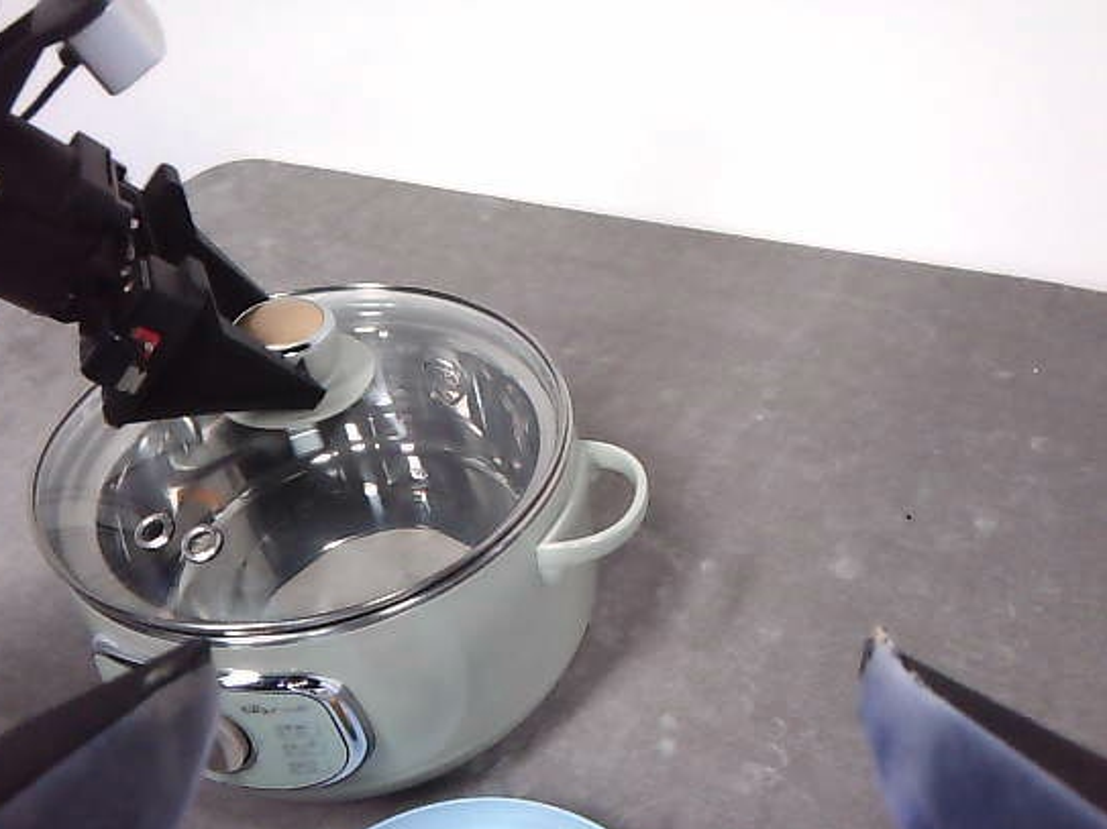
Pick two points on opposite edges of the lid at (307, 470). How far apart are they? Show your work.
Physical size ≈ 22.7 cm
Opposite edges: (71, 582), (546, 357)
Size in pixels = √((546 - 71)² + (582 - 357)²) = 526 px
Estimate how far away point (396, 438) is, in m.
0.52
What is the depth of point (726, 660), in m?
0.47
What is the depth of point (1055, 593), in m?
0.48
